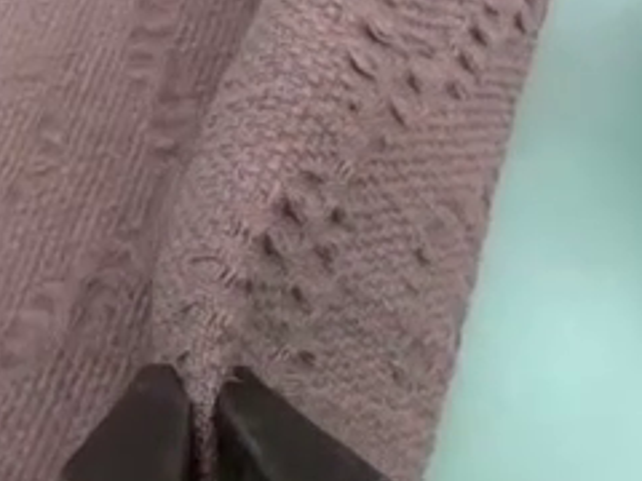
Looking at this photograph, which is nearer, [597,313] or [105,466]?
[105,466]

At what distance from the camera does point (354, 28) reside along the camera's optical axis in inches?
5.13

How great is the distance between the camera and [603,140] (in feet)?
0.684

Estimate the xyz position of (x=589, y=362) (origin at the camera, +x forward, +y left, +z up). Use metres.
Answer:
(0.182, -0.050, -0.024)

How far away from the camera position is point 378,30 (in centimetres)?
13.3

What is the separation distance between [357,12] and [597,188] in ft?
0.297

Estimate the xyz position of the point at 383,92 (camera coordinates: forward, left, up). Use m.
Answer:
(0.132, -0.008, 0.022)

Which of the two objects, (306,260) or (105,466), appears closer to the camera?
(105,466)

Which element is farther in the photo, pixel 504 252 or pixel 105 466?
pixel 504 252

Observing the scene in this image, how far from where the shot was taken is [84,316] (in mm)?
150

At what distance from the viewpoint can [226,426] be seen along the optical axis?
0.088 m

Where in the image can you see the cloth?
[196, 415]

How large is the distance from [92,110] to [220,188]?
0.201 feet

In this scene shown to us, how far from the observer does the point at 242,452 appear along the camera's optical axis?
0.272 ft

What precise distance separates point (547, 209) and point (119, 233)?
91 mm

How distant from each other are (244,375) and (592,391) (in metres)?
0.095

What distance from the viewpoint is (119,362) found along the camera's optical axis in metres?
0.147

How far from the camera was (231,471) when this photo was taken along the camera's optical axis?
85 mm
